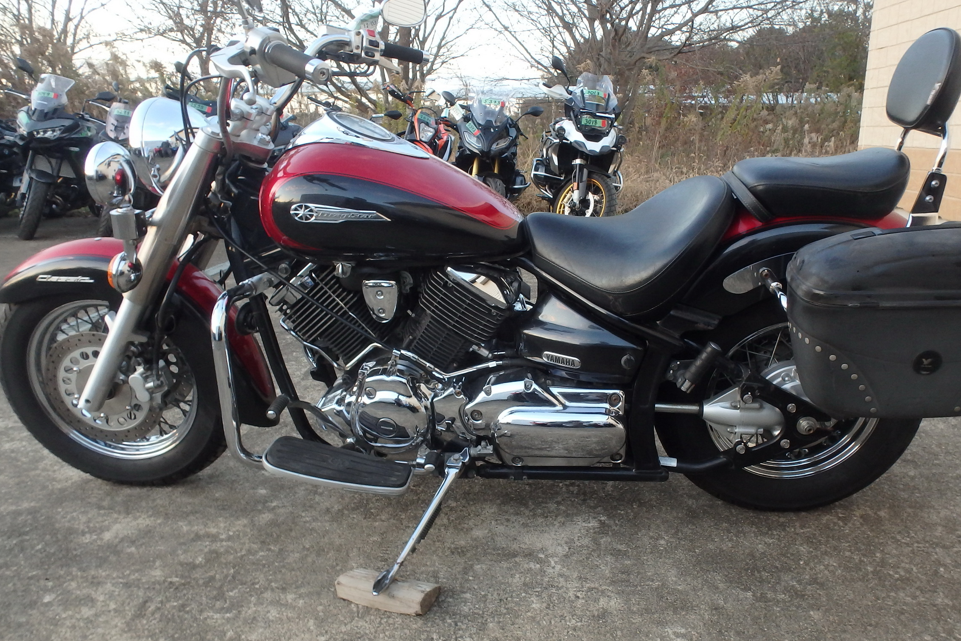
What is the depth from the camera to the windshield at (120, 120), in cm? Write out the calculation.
Edge pixels: (125, 101), (118, 142)
Real size across the view ~ 37.2 cm
Size in pixels = sqrt((125 - 118)**2 + (142 - 101)**2) = 42 px
Focal length ~ 720 px
Depth = focal length * real size / size in pixels = 720 * 37.2 / 42 = 637.7 cm
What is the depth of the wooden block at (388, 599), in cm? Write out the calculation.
Edge pixels: (335, 580), (433, 603)
Real size across the view ~ 20.5 cm
Size in pixels = sqrt((433 - 335)**2 + (603 - 580)**2) = 101 px
Depth = focal length * real size / size in pixels = 720 * 20.5 / 101 = 146.1 cm
